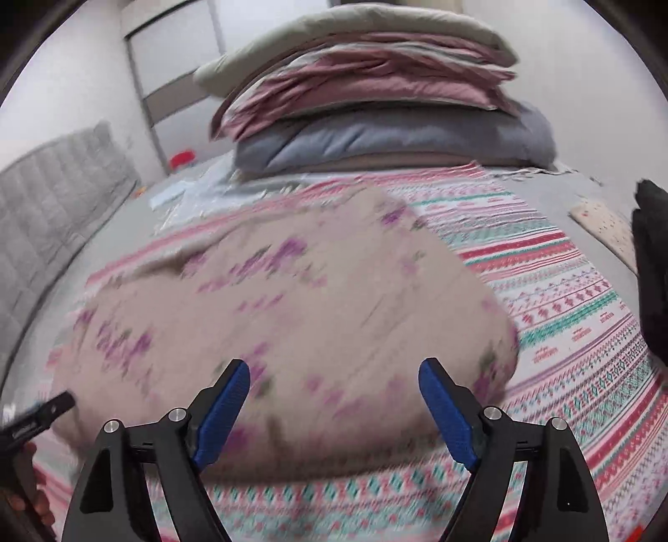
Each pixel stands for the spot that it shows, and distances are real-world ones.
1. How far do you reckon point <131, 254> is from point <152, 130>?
That's roughly 1.782 m.
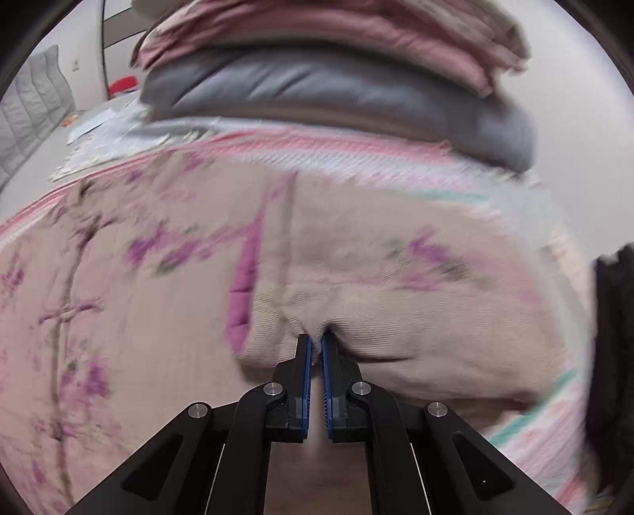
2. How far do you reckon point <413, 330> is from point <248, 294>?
That's roughly 0.108 m.
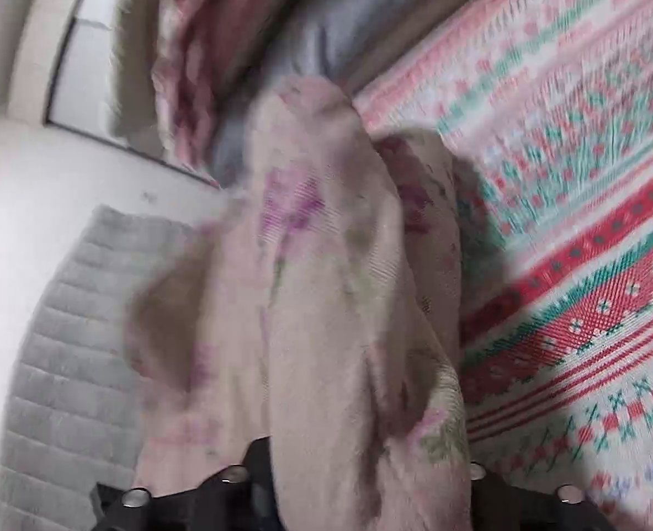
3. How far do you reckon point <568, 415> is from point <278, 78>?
That's roughly 0.483 m.
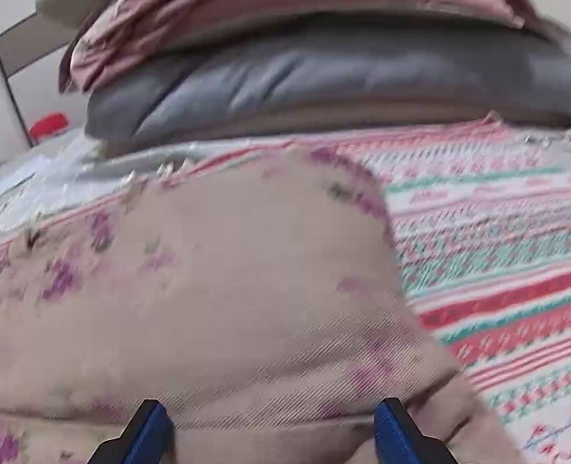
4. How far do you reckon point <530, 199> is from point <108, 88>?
That's roughly 0.550 m.
